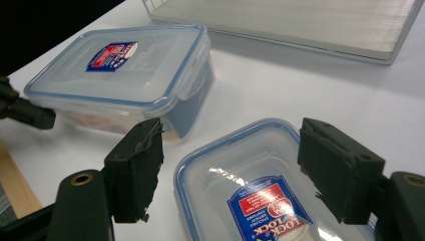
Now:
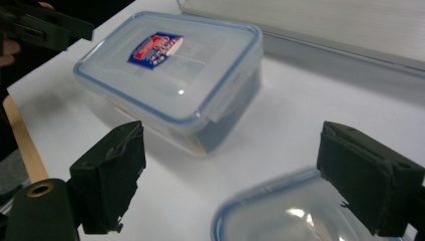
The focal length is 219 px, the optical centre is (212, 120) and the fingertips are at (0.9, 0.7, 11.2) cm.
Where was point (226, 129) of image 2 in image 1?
[193, 113]
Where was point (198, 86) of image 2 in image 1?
[161, 75]
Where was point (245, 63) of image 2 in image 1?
[198, 51]
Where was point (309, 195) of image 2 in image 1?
[260, 142]
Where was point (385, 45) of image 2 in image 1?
[319, 36]
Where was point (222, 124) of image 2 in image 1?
[189, 105]
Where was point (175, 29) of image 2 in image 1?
[128, 38]
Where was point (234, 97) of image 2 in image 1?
[195, 80]
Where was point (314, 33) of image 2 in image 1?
[259, 29]
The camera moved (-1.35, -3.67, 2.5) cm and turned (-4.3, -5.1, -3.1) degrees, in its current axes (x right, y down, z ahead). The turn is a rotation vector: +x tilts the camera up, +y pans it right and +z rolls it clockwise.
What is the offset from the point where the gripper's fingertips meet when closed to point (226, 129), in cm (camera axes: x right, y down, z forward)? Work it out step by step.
Same point in image 1: (193, 113)
Lens distortion: small
With the camera's turn undone = (193, 113) rotated by (4.3, 5.1, 3.1) degrees = (213, 96)
Shift in y = 96 - 129 = -33 px
Pixels from centre = 96 - 120 = -24 px
Depth = (focal length * move down - pixels from centre * move ahead) / shift = (219 * (-3.67) - (-24) * 2.5) / (-33) = (-803.73 - (-60)) / (-33) = -743.73 / (-33) = 22.5 cm
Right of the camera = (x - centre x) * depth / focal length = (226 - 212) * 22.5 / 219 = 1.4 cm
Down from the camera = (y - centre y) * depth / focal length = (129 - 120) * 22.5 / 219 = 0.9 cm
From the fingertips = (right, down, depth) - fingertips = (1.4, 0.9, 22.5) - (0.9, 0.7, 11.2) = (0.5, 0.2, 11.3) cm
Between the fingers? no
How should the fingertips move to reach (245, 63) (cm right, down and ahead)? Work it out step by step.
Same point in image 1: (198, 51)
Lens distortion: small
With the camera's turn undone = (198, 51) rotated by (4.3, 5.1, 3.1) degrees = (222, 32)
Shift in y = 32 - 63 = -31 px
Pixels from centre = 32 - 120 = -88 px
Depth = (focal length * move down - pixels from centre * move ahead) / shift = (219 * (-3.67) - (-88) * 2.5) / (-31) = (-803.73 - (-220)) / (-31) = -583.73 / (-31) = 18.8 cm
Right of the camera = (x - centre x) * depth / focal length = (245 - 212) * 18.8 / 219 = 2.8 cm
Down from the camera = (y - centre y) * depth / focal length = (63 - 120) * 18.8 / 219 = -4.9 cm
From the fingertips = (right, down, depth) - fingertips = (2.8, -4.9, 18.8) - (0.9, 0.7, 11.2) = (1.9, -5.6, 7.6) cm
Between the fingers? no
